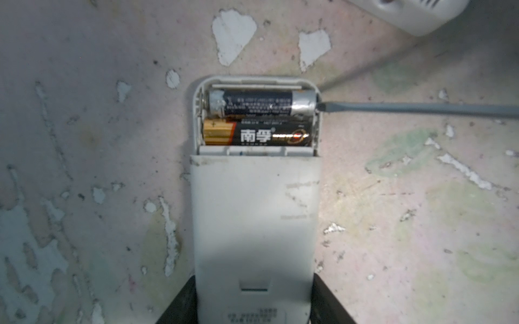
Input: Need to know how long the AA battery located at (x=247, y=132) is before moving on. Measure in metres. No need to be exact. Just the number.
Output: 0.04
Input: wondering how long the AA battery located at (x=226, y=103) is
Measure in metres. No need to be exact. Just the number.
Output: 0.04
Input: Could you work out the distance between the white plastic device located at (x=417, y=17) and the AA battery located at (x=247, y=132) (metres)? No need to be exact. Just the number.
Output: 0.08
